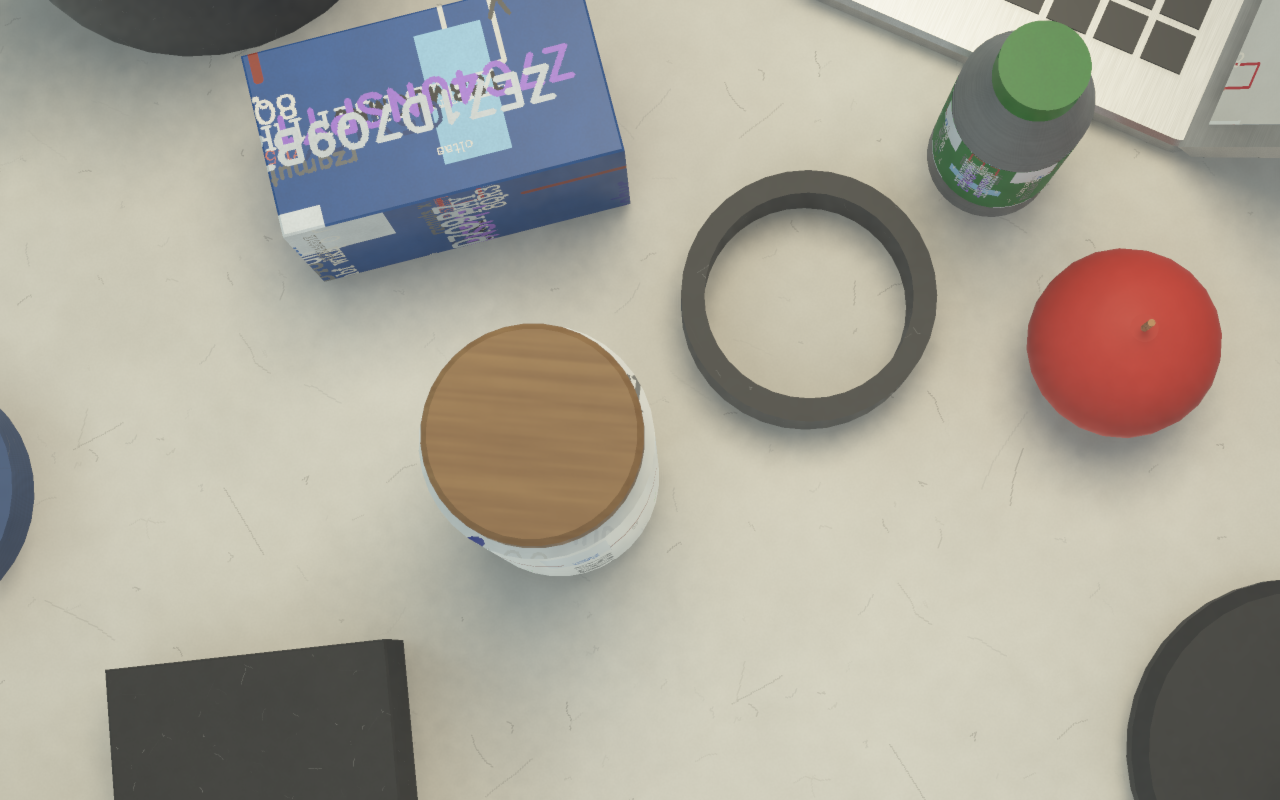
how far apart the bottle at 1012,118 and the surface at 627,193
I need it in cm.

~15.0 centimeters

Tell me if the bottle at 1012,118 is nearer to the camera than 50 centimeters. Reply YES or NO.

NO

I want to know how far the jar at 541,449 is from the camera. I need it in cm.

Its depth is about 56.4 centimeters.

i need the depth for the box at 436,131
I need it in cm.

Roughly 64.6 centimeters from the viewpoint.

